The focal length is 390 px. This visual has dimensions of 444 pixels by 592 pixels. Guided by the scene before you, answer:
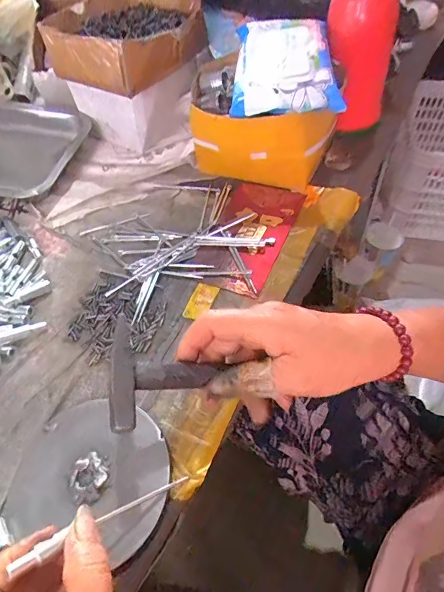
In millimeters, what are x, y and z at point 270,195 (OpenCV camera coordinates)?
(61, -124, 480)

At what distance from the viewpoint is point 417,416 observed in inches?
17.61

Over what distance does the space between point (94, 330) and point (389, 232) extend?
0.86 m

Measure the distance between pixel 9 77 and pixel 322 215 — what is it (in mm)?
582

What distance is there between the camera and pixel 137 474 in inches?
11.77

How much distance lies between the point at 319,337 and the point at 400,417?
0.798ft

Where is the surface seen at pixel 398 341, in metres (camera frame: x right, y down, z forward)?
(0.124, 0.032, 0.272)

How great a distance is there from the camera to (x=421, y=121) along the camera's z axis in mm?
1368

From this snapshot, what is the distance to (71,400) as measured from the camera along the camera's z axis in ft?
1.16

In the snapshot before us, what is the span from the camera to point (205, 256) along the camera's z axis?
434 millimetres

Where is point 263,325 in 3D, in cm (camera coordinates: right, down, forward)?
(2.8, 2.0, 26.2)

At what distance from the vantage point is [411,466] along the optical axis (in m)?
0.41

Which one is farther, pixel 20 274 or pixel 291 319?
pixel 20 274

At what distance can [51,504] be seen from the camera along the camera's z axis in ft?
0.98

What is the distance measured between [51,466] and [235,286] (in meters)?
0.23

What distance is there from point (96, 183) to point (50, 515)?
406 mm

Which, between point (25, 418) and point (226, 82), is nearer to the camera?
point (25, 418)

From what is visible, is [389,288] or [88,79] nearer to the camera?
[88,79]

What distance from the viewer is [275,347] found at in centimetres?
26.3

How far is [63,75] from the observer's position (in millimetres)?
517

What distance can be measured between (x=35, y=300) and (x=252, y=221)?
0.26m

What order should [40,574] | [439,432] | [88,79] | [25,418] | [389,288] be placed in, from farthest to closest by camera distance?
[389,288] > [88,79] > [439,432] > [25,418] > [40,574]

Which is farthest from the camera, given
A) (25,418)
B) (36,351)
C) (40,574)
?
(36,351)
